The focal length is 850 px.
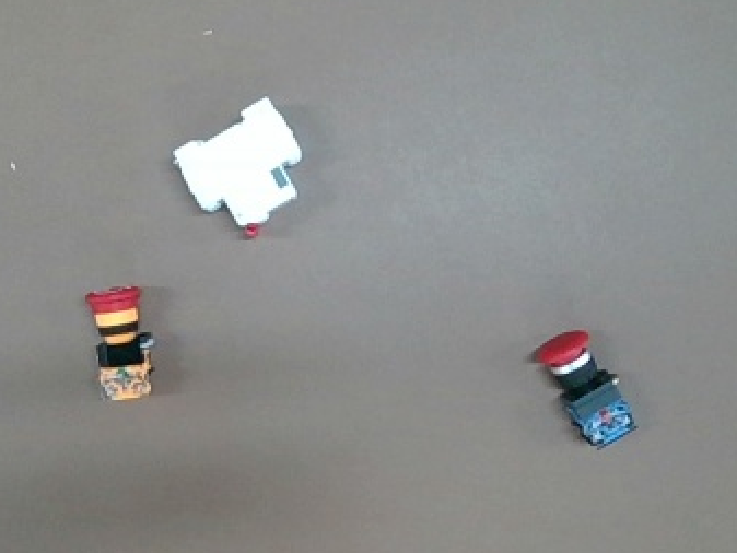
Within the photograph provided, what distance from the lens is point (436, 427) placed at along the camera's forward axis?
61.5 cm

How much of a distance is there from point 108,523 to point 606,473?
0.370 meters

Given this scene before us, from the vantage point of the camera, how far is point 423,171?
61.0 cm

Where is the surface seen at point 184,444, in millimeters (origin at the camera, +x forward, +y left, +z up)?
(605, 135, -124)

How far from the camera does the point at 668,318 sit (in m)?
0.623

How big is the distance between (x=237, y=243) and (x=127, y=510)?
21.4 cm

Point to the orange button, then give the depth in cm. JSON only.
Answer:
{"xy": [119, 339], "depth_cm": 57.3}

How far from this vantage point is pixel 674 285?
0.622m

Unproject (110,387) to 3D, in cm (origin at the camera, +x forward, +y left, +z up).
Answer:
(57.3, 18.0, -7.8)

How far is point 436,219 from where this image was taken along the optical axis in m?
0.612

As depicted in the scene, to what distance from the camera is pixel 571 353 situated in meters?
0.587

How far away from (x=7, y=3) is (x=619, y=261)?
46.7 cm

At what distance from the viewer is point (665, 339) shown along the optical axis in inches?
24.53

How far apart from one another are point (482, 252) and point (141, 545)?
33.0cm

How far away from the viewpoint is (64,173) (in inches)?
23.42
